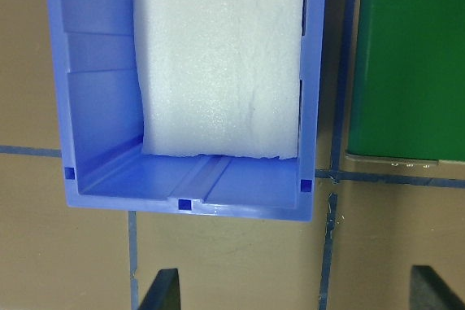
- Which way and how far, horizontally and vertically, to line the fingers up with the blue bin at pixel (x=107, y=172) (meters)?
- 0.158 m to the left and 0.007 m up.
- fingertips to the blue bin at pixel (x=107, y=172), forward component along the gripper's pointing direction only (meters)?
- ~0.191 m.
